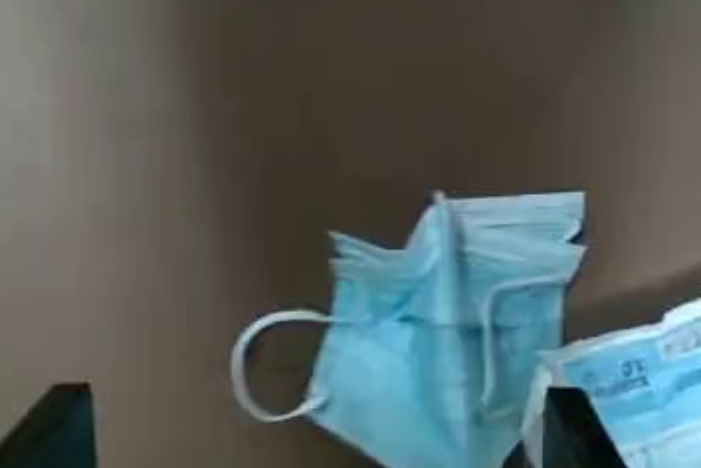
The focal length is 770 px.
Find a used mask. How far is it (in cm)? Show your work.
Location: (442, 306)
Edges: (352, 446), (465, 199)
Size in pixels = √((465 − 352)² + (446 − 199)²) = 272 px
Physical size ≈ 10.7 cm
Depth = focal length × physical size / size in pixels = 770 × 10.7 / 272 = 30.3 cm
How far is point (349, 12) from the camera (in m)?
0.281
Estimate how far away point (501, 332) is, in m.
0.310
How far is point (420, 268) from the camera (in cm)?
29.6
